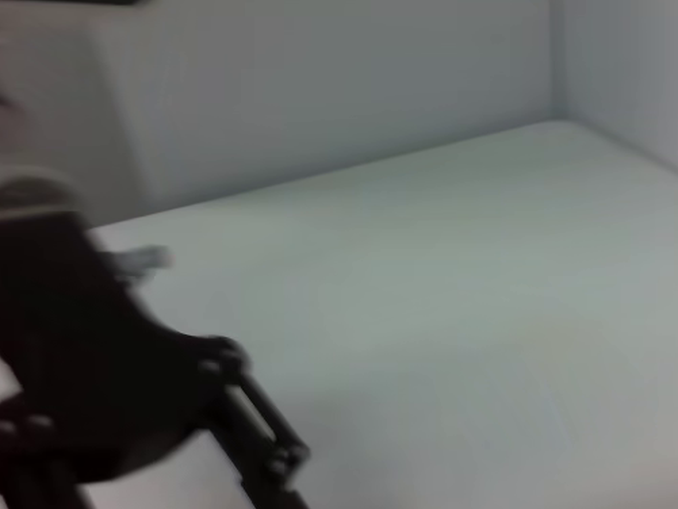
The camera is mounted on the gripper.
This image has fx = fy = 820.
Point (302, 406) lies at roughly 45.0cm from the camera.
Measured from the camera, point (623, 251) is 54.3cm away.
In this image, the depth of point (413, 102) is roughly 75.0cm.
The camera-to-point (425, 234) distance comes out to 61.0cm.
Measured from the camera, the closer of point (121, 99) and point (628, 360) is point (628, 360).
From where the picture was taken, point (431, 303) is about 52.2cm away.
